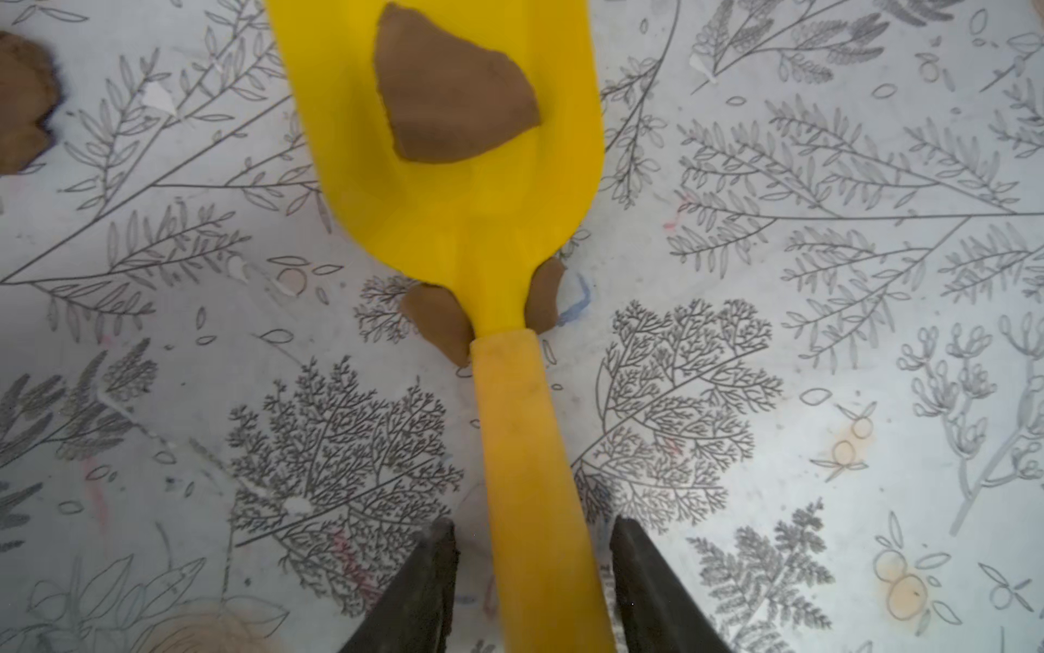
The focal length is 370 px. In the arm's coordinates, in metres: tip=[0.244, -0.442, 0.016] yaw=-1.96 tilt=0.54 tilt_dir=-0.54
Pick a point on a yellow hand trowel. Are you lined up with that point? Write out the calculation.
Yellow hand trowel: pixel (451, 215)
Where the gripper would land: (528, 535)
Gap right in the picture ≈ -0.019 m
Gap up in the picture ≈ 0.076 m
Picture right, in the arm's axes = (cos(yaw), sin(yaw)) = (cos(-1.96), sin(-1.96)) = (-0.379, -0.925)
Picture up, in the arm's axes = (-sin(yaw), cos(yaw)) = (0.925, -0.379)
Move = gap right * picture right + gap up * picture up = -0.019 * (-0.379, -0.925) + 0.076 * (0.925, -0.379) = (0.078, -0.011) m
Goal = tip + move = (0.244, -0.442) + (0.078, -0.011) = (0.322, -0.453) m
Length of the move = sqrt(0.078^2 + (-0.011)^2) = 0.079 m
Lined up (within 0.02 m)? 0.079 >= 0.02, so no
